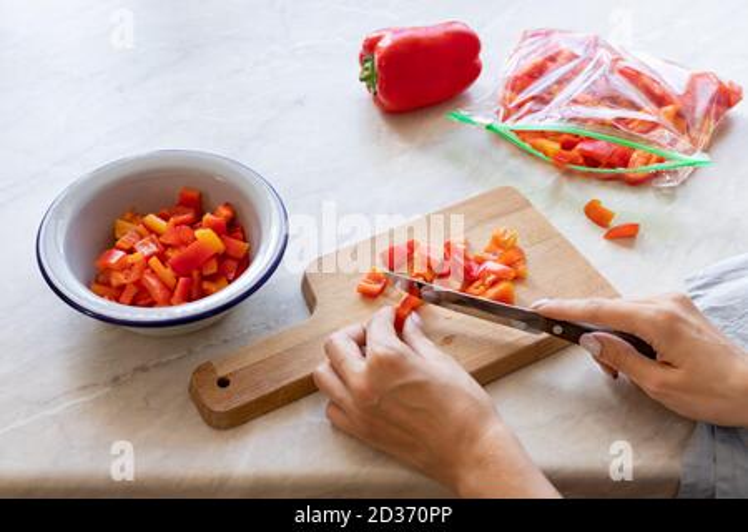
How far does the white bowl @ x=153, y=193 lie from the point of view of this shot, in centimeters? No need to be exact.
112

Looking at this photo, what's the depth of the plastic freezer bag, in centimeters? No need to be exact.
124

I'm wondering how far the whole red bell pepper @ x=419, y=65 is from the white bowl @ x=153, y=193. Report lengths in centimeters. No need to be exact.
30

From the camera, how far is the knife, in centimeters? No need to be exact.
105

